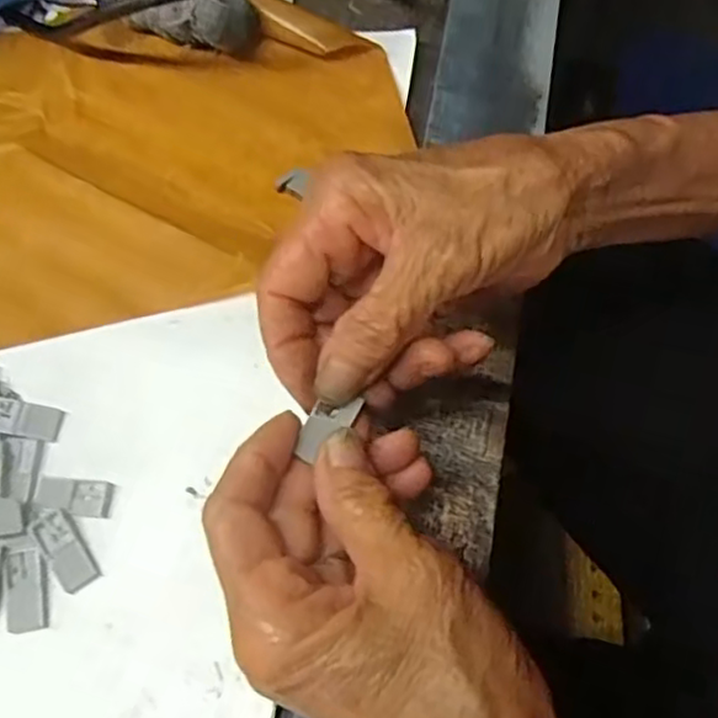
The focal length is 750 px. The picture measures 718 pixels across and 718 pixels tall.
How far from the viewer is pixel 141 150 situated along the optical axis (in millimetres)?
346

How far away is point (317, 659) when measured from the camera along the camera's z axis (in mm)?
179

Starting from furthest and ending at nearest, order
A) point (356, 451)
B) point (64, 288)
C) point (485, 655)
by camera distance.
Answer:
1. point (64, 288)
2. point (356, 451)
3. point (485, 655)

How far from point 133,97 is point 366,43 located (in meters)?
0.114

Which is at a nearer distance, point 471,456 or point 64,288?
point 471,456

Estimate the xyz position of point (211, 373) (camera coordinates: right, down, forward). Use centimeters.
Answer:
(-5.8, 0.6, 29.5)

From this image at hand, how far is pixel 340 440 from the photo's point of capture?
0.738 feet

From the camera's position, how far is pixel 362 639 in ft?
0.594

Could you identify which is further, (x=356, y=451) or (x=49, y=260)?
(x=49, y=260)

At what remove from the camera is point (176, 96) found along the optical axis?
35.8 centimetres

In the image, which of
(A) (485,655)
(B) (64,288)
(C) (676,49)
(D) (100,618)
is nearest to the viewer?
(A) (485,655)

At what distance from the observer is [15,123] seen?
1.159 feet

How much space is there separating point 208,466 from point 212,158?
0.148m

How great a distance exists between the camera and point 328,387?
235mm

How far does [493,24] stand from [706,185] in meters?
0.151

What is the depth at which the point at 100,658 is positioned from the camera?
25.6cm

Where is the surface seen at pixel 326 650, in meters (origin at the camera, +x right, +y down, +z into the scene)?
(-0.008, 0.070, 0.179)

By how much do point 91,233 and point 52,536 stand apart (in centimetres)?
13.1

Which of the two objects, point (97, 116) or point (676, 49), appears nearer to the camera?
point (97, 116)

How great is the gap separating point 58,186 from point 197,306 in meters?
0.093

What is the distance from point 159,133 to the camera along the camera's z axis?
35.0 cm

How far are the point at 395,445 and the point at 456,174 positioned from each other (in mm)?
86

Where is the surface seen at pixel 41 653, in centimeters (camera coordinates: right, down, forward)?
(-11.0, 10.1, 25.6)
